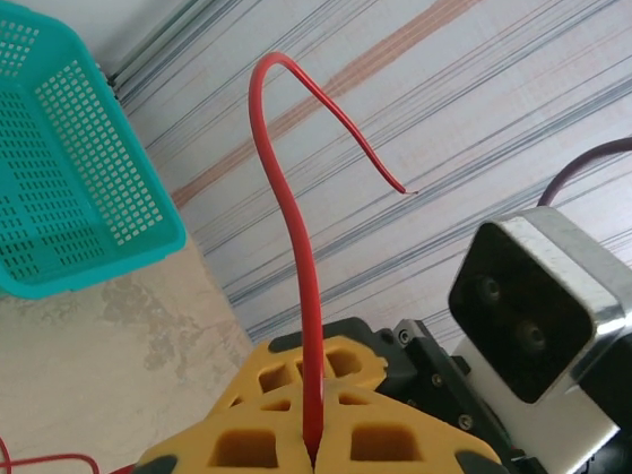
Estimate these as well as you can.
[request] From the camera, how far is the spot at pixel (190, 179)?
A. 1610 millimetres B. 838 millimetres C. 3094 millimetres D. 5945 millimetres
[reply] B
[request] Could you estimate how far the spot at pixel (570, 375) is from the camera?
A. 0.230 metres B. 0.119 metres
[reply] B
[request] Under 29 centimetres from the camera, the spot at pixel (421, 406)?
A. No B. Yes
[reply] B
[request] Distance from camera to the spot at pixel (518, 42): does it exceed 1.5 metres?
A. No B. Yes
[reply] A
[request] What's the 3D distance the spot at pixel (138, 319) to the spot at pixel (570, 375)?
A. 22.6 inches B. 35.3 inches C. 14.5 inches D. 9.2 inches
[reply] A
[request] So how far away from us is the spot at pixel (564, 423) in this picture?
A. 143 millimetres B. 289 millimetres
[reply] A
